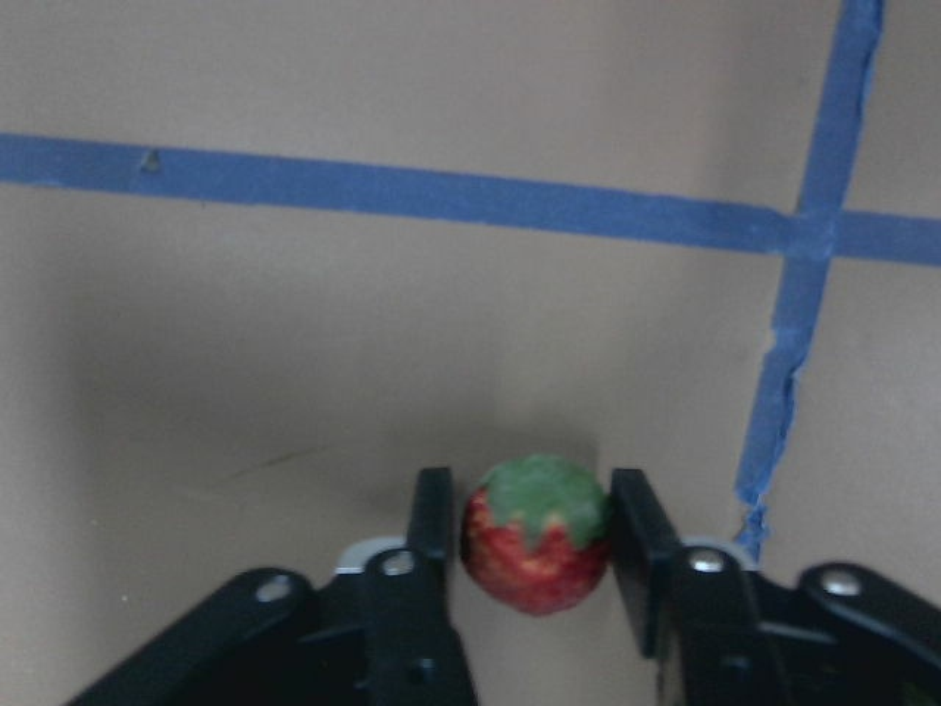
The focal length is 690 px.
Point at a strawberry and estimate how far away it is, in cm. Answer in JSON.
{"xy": [534, 528], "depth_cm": 13.1}
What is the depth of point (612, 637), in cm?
16.9
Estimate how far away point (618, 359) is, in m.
0.150
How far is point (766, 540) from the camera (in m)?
0.163
